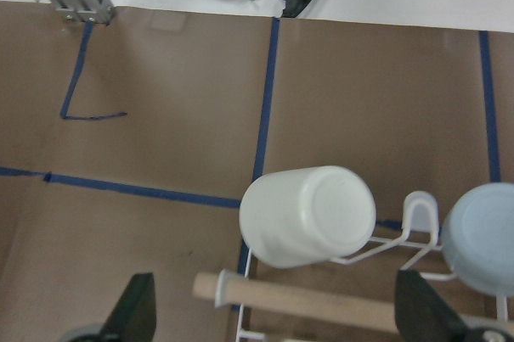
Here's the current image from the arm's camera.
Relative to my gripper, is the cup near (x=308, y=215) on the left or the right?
Right.
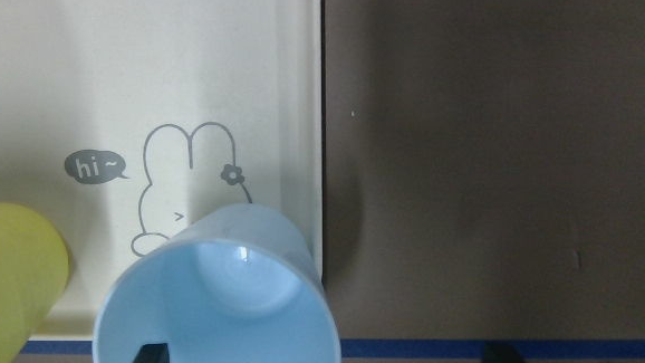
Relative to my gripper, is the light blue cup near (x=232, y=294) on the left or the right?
Left.
